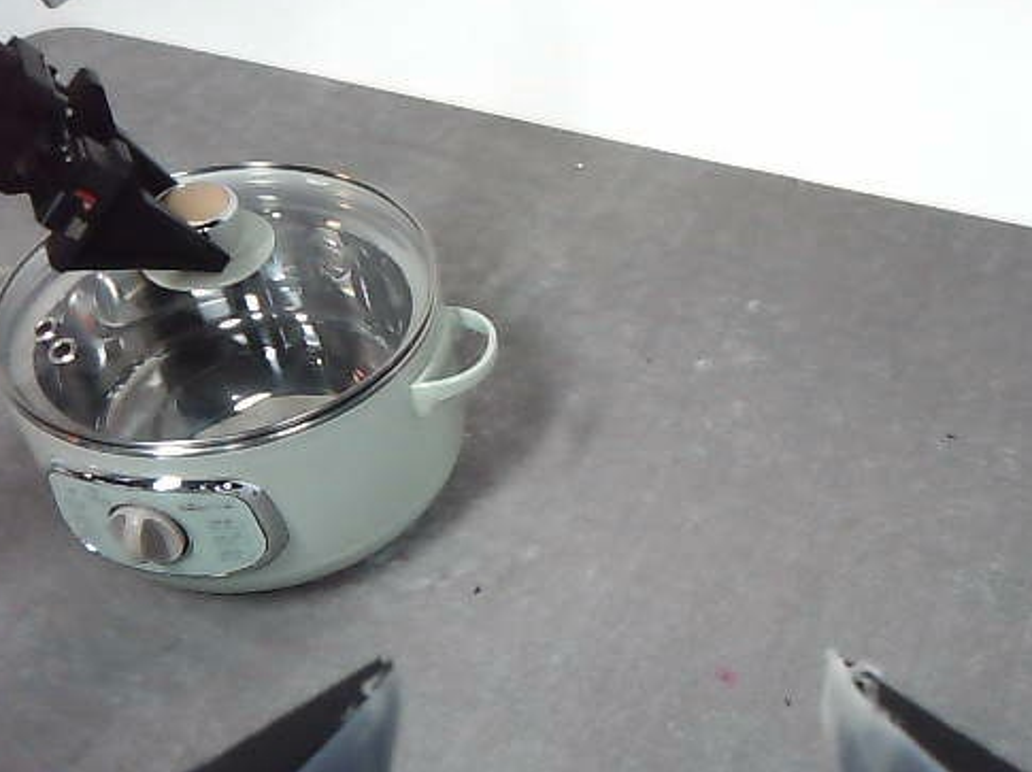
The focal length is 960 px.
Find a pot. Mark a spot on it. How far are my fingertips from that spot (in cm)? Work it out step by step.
Where the fingertips would meet: pixel (629, 684), depth ≈ 13.4 cm
Pot: pixel (360, 505), depth ≈ 52.5 cm
Ahead = object depth − fingertip depth = 52.5 − 13.4 = 39.1 cm
Right of the fingertips ≈ -14.7 cm
Down from the fingertips ≈ -2.3 cm
Straight-line distance = √(ahead² + right² + down²) = √(39.1² + (-14.7)² + (-2.3)²) = 41.8 cm
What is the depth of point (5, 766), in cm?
49.3
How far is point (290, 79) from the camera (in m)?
0.951
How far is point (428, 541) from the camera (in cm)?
59.5
